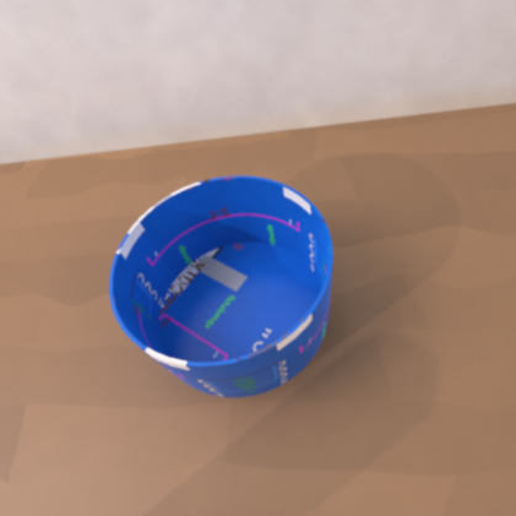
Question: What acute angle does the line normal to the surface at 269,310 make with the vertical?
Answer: approximately 0 degrees

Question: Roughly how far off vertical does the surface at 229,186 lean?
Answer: approximately 3 degrees

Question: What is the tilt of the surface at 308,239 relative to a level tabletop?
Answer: approximately 86 degrees

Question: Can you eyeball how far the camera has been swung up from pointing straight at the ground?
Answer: approximately 37 degrees

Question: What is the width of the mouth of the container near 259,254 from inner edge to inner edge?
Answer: approximately 14 cm

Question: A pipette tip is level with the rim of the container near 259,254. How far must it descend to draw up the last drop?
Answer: approximately 7 cm

